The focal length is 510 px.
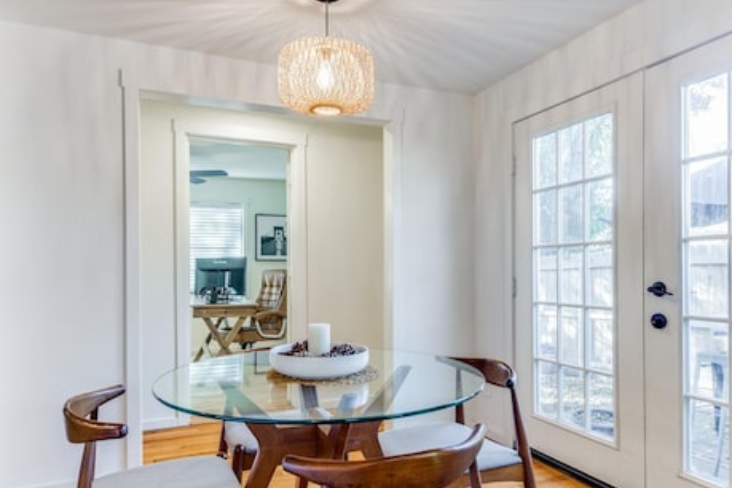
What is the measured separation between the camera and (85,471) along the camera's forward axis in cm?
125

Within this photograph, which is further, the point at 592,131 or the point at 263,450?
the point at 592,131

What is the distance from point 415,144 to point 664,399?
2.02m

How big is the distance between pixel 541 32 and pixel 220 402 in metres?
2.25

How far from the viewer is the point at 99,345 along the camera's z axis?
2542mm

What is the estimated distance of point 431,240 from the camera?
3324 millimetres

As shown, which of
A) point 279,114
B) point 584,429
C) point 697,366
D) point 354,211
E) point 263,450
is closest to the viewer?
point 263,450

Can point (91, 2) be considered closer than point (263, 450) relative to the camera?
No

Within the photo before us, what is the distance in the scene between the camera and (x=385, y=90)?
126 inches

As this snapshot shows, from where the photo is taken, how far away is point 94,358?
253 cm

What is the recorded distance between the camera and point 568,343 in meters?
2.60

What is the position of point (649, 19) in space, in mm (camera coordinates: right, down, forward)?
(1233, -967, 2207)

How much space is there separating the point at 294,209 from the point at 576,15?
2446mm

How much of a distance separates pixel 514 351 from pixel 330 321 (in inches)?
64.2

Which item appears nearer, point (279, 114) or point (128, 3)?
point (128, 3)

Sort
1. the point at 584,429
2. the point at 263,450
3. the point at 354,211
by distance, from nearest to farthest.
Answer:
the point at 263,450, the point at 584,429, the point at 354,211

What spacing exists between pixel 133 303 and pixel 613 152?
97.1 inches

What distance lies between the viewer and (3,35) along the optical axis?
2472 millimetres

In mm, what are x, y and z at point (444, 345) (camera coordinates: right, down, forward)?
(520, 675, 3300)

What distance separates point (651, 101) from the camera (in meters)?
2.18

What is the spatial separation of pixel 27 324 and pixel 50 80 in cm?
118

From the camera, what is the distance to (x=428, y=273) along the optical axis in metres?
3.30

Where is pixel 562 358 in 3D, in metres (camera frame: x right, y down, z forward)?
(1.05, 0.61, 2.64)
